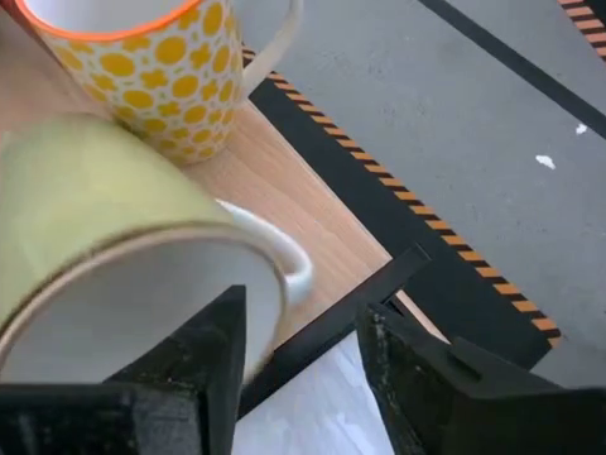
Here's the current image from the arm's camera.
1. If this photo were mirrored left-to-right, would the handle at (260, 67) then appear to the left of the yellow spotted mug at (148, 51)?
yes
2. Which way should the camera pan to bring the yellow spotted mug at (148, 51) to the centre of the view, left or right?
left
